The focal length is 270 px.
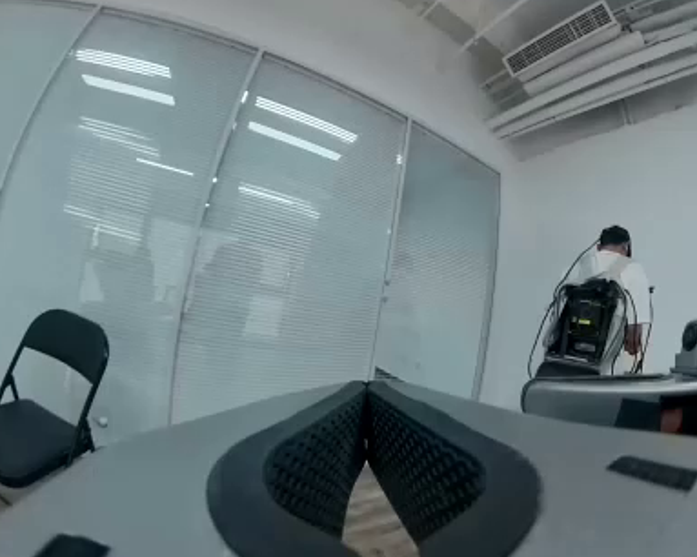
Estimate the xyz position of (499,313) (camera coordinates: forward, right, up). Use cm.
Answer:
(227.7, 135.3, -34.3)

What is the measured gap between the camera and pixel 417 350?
6.132 feet

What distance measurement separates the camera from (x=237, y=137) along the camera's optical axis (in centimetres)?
136.2

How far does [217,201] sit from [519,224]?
2.529 meters

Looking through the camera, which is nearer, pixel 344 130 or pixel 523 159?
pixel 344 130

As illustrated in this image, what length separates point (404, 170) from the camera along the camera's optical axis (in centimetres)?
183.9

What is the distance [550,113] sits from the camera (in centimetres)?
175.4

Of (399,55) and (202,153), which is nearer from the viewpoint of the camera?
(202,153)

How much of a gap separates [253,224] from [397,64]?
1760 millimetres

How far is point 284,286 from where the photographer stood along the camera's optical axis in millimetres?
1497

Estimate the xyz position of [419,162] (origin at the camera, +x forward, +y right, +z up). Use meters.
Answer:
(1.901, 0.531, 0.866)

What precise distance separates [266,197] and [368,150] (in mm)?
772

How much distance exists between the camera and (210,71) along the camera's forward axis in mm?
1264

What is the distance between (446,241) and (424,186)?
450 millimetres

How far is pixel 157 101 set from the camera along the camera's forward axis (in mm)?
1157

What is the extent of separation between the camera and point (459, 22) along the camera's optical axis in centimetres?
183.6

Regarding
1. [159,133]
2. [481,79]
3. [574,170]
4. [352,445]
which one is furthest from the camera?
[481,79]

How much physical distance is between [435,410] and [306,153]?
1680 mm

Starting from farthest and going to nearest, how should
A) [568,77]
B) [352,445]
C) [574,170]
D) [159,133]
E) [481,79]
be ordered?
1. [481,79]
2. [574,170]
3. [568,77]
4. [159,133]
5. [352,445]

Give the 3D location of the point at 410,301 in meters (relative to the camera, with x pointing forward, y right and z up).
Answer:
(1.842, 0.419, -0.159)

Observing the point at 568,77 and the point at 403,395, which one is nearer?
the point at 403,395

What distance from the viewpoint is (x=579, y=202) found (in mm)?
1840

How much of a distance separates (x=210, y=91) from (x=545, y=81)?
8.237 feet
